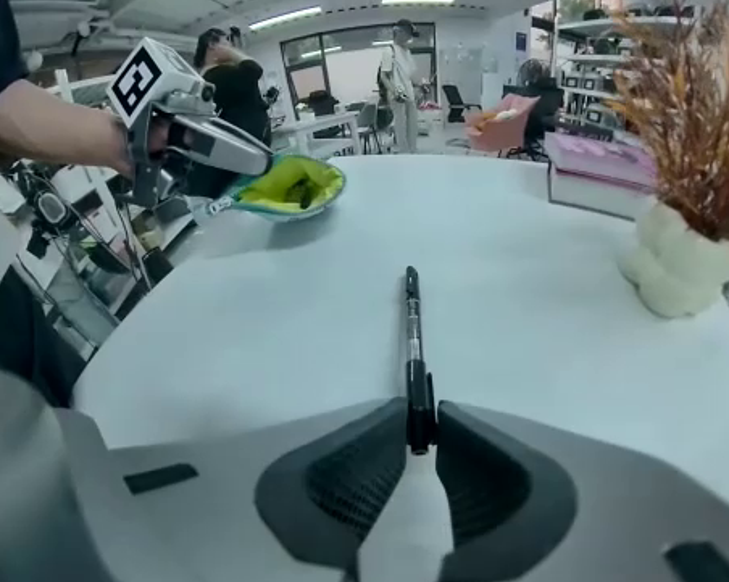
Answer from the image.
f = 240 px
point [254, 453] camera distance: 14 cm
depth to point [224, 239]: 37 cm
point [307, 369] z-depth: 17 cm
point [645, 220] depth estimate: 12 cm
